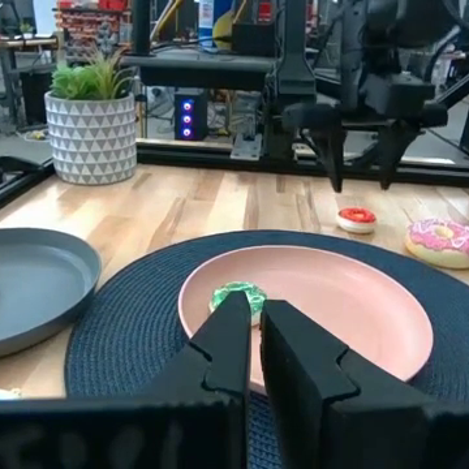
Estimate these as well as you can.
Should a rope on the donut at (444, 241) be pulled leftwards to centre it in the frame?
Yes

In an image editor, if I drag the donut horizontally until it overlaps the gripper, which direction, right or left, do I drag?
Left

